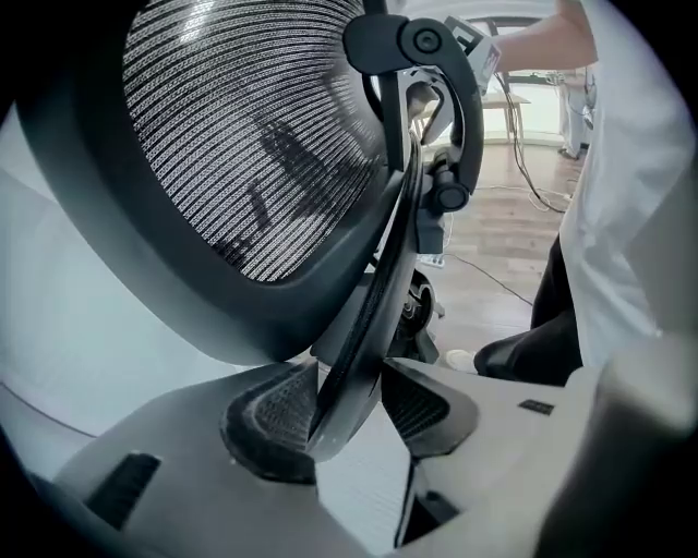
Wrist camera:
If I'm looking through this camera, how far away is the surface at (429,259)? 111.1cm.
If I'm looking through this camera, how far away is the surface at (493,205)? 108.1cm.
Which of the surface at (471,320) and the surface at (493,221) is at the front, depth-wise? The surface at (471,320).
